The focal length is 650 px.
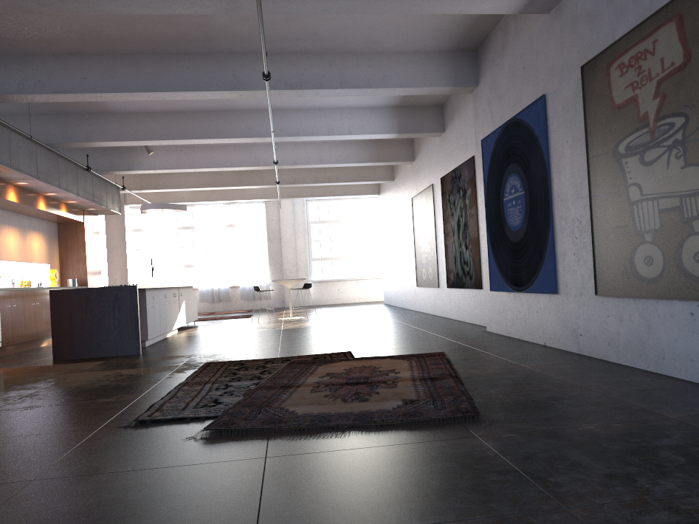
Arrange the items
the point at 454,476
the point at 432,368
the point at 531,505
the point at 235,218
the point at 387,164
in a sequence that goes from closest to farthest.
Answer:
the point at 531,505, the point at 454,476, the point at 432,368, the point at 387,164, the point at 235,218

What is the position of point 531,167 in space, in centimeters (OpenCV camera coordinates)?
(205, -107, 729)

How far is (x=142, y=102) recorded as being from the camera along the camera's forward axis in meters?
10.9

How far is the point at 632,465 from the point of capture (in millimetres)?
2742

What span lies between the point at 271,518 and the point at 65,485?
3.92 feet

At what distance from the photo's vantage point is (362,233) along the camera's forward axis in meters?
23.6

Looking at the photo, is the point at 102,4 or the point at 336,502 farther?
the point at 102,4

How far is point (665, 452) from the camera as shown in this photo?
9.47 ft

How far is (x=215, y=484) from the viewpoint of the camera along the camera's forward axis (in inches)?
115

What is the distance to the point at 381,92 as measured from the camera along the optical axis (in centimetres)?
923

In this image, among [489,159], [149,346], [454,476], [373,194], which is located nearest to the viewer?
[454,476]

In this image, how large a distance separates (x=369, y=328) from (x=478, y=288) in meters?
2.01

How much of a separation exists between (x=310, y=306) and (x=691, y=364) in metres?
18.2

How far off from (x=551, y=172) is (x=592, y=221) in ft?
3.47

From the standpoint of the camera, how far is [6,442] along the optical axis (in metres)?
4.10

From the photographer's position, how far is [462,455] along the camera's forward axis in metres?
3.08

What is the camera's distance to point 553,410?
390 centimetres

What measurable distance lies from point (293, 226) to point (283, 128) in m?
11.3

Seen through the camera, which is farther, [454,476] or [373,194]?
[373,194]

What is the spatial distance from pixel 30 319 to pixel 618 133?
32.2 feet

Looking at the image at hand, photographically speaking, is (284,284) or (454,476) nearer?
(454,476)

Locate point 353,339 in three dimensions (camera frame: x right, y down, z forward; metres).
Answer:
(0.07, 1.11, 9.41)

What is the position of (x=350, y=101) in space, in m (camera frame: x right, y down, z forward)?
(0.03, -2.81, 11.48)
